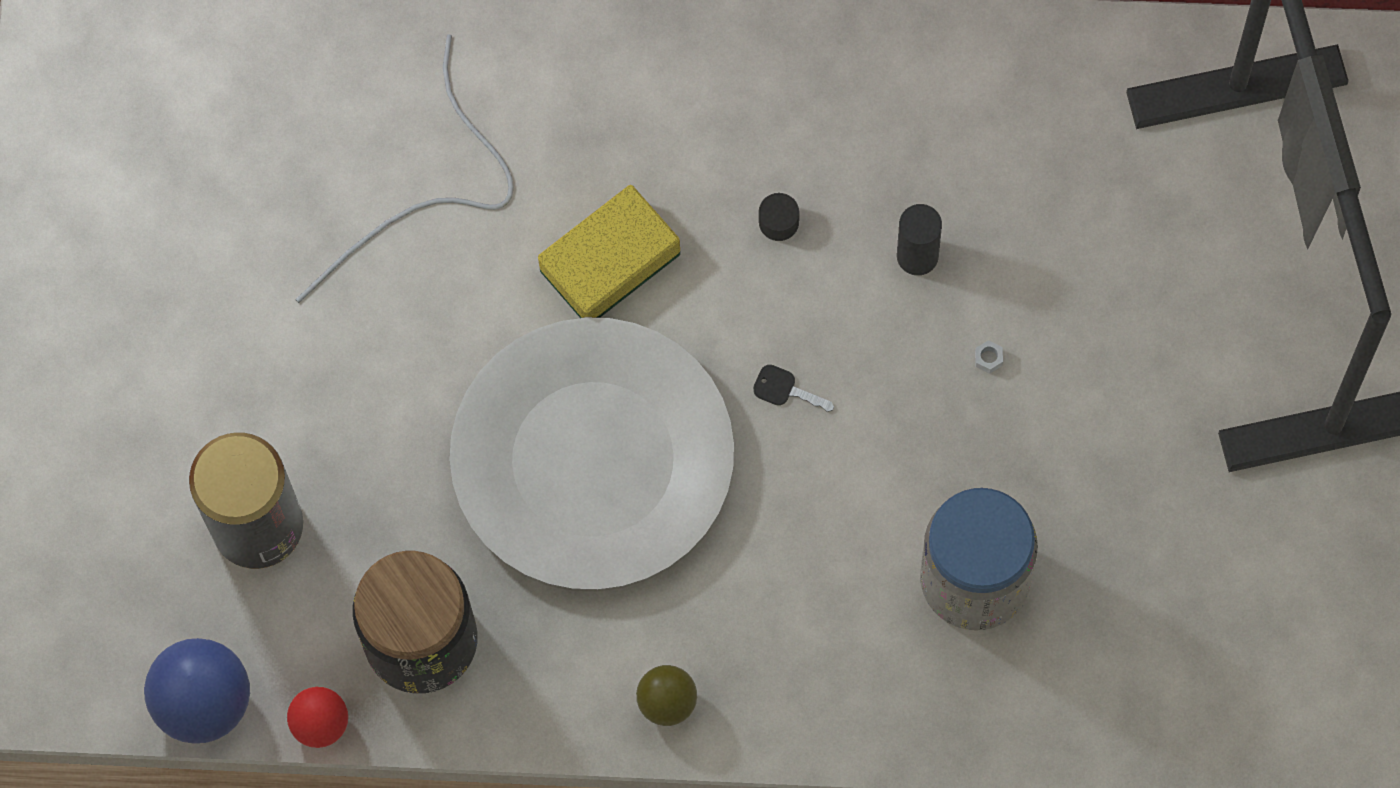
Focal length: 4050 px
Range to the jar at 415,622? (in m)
2.76
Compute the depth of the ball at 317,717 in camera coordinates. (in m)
2.81
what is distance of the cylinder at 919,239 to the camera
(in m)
2.88
